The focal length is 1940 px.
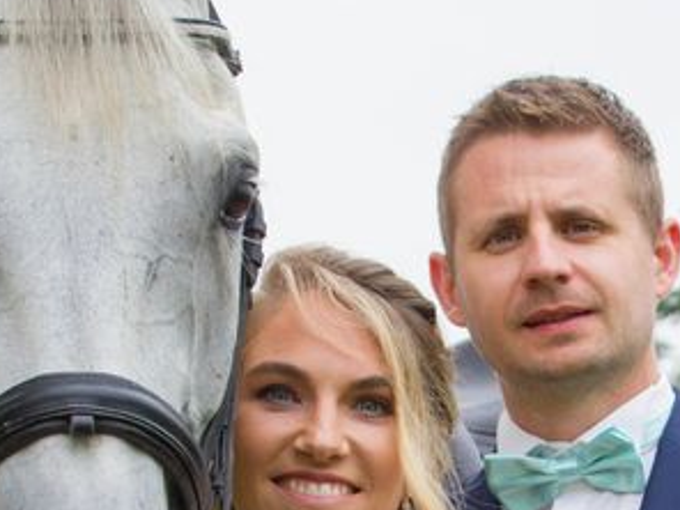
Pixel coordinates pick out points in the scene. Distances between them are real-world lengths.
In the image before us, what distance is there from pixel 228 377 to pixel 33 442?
0.55 metres

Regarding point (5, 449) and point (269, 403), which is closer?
point (5, 449)

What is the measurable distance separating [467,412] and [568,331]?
247cm

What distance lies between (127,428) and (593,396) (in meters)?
1.24

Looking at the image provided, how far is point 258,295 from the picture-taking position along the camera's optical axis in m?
4.09

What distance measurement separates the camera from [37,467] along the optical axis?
3.23 meters

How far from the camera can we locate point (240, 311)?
3.81 metres

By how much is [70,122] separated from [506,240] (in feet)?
3.59

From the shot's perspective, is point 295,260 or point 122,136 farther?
point 295,260

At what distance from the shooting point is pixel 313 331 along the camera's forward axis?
13.0 ft

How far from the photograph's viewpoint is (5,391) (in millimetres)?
3308

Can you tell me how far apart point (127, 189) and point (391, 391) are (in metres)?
0.80

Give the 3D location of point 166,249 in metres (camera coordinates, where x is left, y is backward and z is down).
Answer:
(0.31, -3.47, -0.01)

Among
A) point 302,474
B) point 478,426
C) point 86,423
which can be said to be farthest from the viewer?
point 478,426

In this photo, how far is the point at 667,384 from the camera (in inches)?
168

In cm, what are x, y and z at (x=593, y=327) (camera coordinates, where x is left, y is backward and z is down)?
(-53, -402, 15)

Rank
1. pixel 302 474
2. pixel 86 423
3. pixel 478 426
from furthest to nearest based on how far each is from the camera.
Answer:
pixel 478 426, pixel 302 474, pixel 86 423

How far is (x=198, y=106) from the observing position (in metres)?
3.68

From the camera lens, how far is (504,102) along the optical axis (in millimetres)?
4232

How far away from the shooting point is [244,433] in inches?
154

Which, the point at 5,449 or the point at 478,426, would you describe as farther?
the point at 478,426

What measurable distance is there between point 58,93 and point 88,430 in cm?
68

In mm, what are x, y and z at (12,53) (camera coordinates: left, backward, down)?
(612, -3669, -377)
